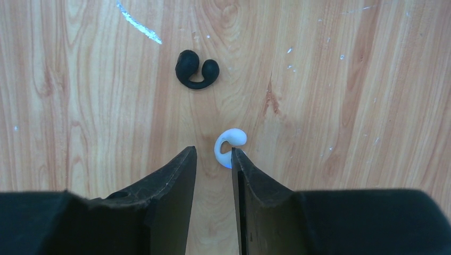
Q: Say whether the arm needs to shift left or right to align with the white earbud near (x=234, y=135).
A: right
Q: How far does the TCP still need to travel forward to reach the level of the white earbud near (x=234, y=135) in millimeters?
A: around 18 mm
